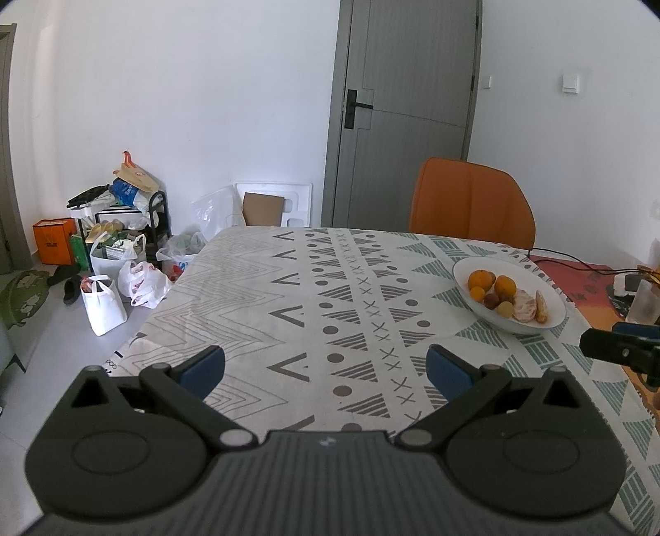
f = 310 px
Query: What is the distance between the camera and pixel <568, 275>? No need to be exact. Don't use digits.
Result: Fifty-eight centimetres.
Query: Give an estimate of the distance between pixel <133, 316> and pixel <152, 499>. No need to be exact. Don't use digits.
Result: One hundred seventy-three centimetres.
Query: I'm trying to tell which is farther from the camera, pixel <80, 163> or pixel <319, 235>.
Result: Pixel <80, 163>.
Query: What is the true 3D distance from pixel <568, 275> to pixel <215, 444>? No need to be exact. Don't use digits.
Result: Eighty-one centimetres.
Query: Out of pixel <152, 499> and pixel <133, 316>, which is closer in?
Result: Pixel <152, 499>.
